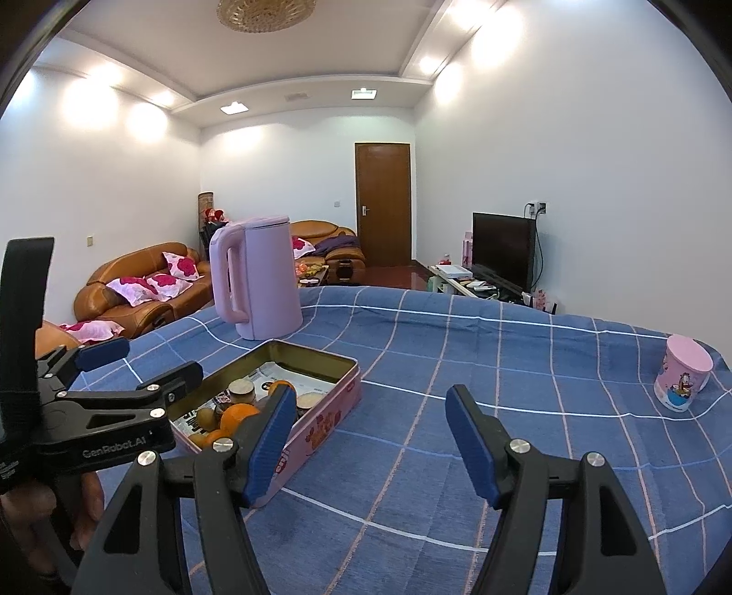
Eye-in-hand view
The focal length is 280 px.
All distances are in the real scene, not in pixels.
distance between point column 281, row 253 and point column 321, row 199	4.0 meters
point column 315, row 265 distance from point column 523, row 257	1.9 meters
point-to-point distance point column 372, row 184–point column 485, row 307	4.2 meters
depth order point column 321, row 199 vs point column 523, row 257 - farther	point column 321, row 199
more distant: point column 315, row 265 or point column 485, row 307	point column 315, row 265
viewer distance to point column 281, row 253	0.5 meters
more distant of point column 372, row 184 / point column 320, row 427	point column 372, row 184
